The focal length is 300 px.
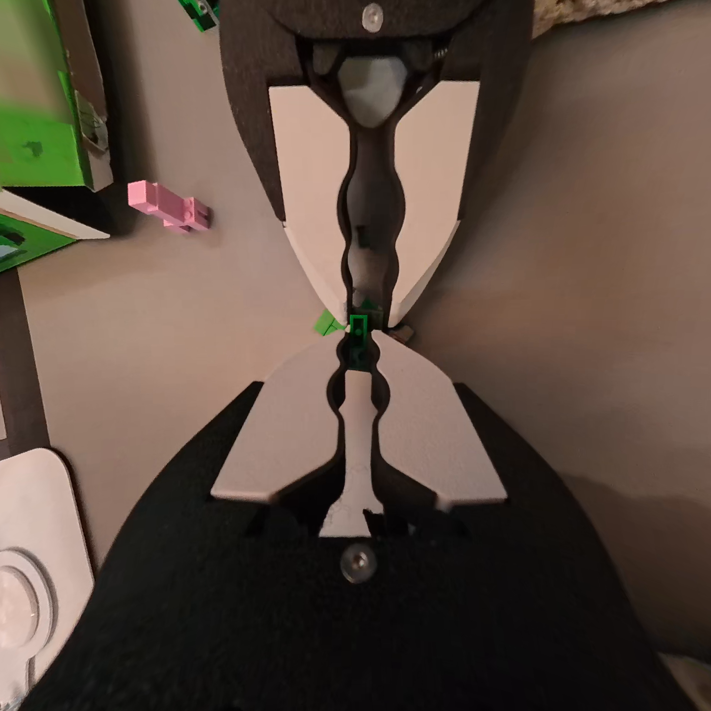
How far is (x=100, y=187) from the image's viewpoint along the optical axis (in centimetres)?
19.3

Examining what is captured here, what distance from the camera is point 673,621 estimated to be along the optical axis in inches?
5.64

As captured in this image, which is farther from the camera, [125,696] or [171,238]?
[171,238]

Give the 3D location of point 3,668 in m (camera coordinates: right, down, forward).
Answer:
(-0.286, 0.255, 0.243)

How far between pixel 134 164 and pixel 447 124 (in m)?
0.238

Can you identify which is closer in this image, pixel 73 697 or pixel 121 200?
pixel 73 697

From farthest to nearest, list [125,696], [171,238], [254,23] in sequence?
[171,238] → [254,23] → [125,696]

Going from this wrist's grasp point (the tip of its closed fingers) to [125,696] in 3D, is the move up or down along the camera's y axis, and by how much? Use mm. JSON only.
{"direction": "down", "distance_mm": 51}

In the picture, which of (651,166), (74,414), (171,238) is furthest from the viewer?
(74,414)

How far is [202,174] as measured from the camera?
207 millimetres

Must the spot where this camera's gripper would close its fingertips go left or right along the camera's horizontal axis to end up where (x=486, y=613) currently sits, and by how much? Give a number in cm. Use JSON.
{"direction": "right", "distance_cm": 1.9}

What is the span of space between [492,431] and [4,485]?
14.92 inches

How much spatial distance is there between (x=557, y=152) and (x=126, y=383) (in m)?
0.311

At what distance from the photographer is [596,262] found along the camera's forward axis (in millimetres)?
151

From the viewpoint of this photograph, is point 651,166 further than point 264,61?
Yes

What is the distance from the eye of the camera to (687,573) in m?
0.142

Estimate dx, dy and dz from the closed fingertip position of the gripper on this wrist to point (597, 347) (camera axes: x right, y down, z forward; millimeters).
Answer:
(122, 5, 8)

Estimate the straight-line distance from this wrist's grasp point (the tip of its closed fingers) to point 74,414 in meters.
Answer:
0.246

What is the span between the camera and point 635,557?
0.147m

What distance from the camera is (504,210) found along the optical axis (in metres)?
0.162

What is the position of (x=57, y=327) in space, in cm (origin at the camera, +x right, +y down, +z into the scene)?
(-23.8, -2.2, 23.9)

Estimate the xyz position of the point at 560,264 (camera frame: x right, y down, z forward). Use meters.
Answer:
(0.107, -0.047, 0.155)

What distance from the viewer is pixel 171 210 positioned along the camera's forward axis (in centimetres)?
18.6

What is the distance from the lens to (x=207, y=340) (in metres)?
0.206

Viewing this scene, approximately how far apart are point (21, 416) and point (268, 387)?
29.7 centimetres

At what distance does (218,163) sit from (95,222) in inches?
4.41

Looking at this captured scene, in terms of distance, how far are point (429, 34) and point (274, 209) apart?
0.231 ft
